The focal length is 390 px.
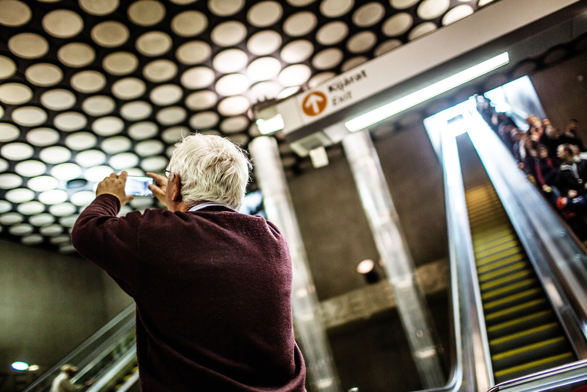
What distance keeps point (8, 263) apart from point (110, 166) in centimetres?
451

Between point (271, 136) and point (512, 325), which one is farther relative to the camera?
point (271, 136)

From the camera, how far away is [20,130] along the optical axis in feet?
23.3

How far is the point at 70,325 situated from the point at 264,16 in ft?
33.5

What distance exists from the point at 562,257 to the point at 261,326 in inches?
199

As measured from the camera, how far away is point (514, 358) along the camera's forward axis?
15.9 ft

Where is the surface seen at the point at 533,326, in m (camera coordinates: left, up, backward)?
(-3.26, -1.76, -5.25)

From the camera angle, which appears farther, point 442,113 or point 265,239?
point 442,113

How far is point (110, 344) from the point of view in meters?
8.00

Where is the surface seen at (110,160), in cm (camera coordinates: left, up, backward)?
(405, 79, -856)

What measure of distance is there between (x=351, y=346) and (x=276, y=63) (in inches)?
243

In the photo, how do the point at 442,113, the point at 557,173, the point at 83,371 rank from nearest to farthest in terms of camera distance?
the point at 557,173 → the point at 83,371 → the point at 442,113

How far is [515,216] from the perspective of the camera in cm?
700

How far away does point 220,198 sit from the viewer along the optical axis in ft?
4.39

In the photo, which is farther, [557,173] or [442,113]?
[442,113]

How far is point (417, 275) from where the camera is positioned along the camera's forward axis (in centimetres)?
866

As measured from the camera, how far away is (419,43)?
453cm

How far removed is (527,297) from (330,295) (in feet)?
14.8

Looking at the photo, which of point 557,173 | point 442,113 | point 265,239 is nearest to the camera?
point 265,239

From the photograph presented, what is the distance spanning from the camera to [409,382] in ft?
25.9

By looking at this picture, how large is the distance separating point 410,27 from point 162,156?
5.93 meters

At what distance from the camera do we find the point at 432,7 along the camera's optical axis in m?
6.79

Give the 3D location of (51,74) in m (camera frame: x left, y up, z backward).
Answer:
(3.78, 1.89, -6.04)
